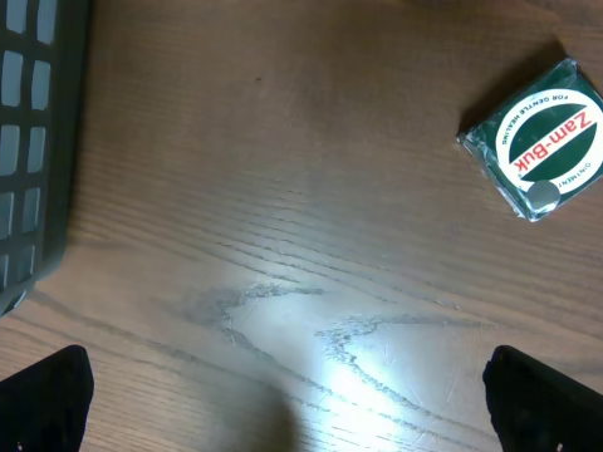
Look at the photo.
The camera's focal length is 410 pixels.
**Question:** What's the camera's distance to the spot at pixel (396, 126)?
**Answer:** 25.5 cm.

**Question:** Figure out whether the spot at pixel (69, 192) or the spot at pixel (526, 35) is nearer the camera.
**Answer:** The spot at pixel (526, 35).

**Question:** Guess how far the spot at pixel (417, 237) is from the lens.
**Answer:** 26.5 cm.

**Question:** Find the distance between the spot at pixel (444, 312) and the camera.
**Answer:** 27.1 cm.

**Question:** How far would I have to move to get from the spot at pixel (444, 312) to the spot at pixel (526, 35) in a straight line?
**Answer:** 17.3 cm.

**Question:** What's the as-the-crow-flies distance from the spot at pixel (338, 93) to the spot at pixel (69, 192)?
**Answer:** 19.9 cm.

**Question:** From this vantage point, how far off is the spot at pixel (338, 93)?
**Answer:** 25.6 cm.

